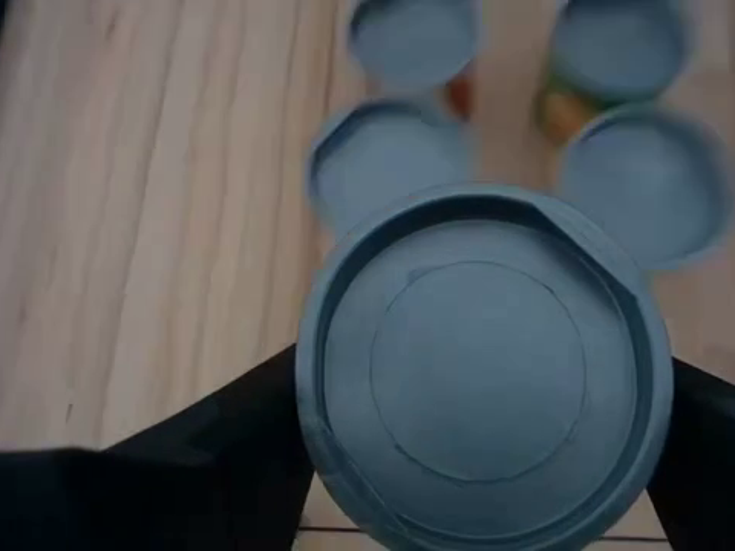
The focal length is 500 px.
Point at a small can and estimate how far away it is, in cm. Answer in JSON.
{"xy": [619, 46], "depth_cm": 22.7}
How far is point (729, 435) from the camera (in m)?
0.070
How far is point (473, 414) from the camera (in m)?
0.084
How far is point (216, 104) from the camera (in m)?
0.340
